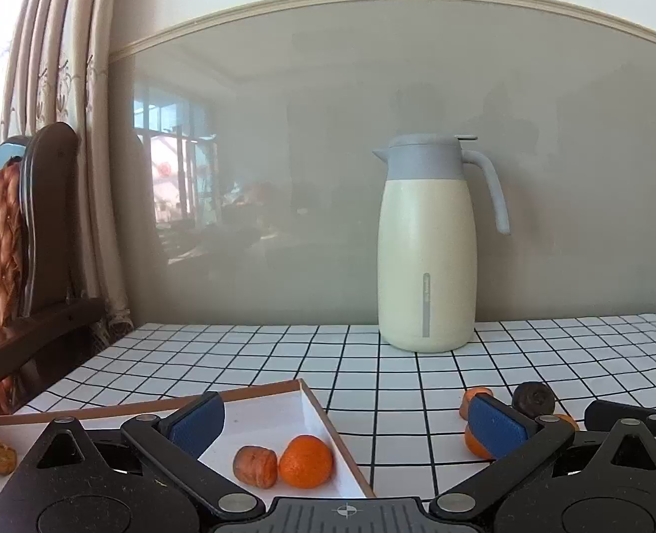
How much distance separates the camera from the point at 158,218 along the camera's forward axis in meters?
0.624

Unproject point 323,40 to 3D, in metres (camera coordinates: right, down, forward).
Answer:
(-0.012, -0.370, 0.528)

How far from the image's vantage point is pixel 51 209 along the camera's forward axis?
0.515m

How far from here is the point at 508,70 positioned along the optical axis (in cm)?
48.9

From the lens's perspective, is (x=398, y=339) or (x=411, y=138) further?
(x=398, y=339)

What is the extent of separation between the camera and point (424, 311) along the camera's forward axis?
0.428m

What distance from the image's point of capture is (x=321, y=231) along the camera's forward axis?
583 mm

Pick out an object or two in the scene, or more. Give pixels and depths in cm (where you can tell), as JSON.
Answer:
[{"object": "chunk", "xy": [476, 391]}, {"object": "shallow cardboard box", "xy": [320, 410], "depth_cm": 26.5}]

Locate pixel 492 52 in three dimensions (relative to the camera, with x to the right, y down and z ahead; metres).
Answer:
(0.256, -0.355, 0.488)

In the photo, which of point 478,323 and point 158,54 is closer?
point 478,323

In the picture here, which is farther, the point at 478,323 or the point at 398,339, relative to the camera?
the point at 478,323

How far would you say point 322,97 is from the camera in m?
0.547

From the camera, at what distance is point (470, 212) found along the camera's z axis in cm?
43.9

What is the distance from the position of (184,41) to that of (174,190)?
0.941 ft

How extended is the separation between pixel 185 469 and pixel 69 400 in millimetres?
418

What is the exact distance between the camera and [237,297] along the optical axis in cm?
62.3

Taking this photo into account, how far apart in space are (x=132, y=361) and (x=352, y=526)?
50.7 centimetres

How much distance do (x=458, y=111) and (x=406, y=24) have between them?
0.562 ft
